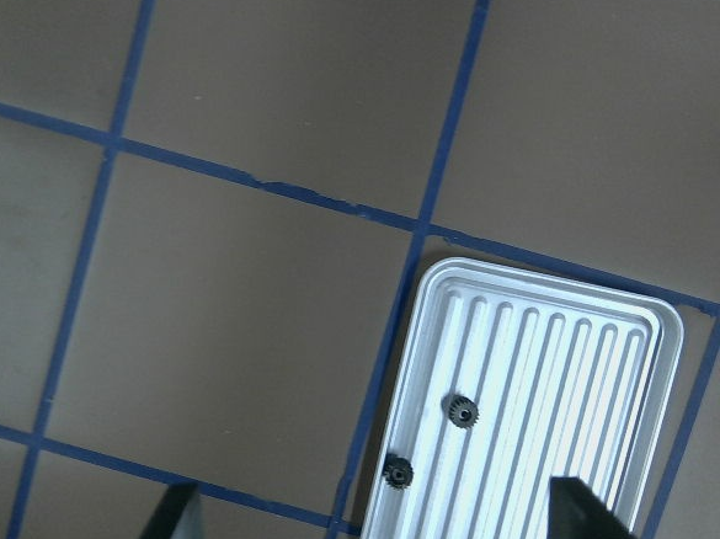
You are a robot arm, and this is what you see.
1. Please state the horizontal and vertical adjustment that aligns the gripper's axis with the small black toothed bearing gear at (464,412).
Right by 8.8 centimeters; down by 6.5 centimeters
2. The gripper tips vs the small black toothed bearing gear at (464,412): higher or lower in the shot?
Lower
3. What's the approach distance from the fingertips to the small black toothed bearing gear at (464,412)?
~25.9 centimeters
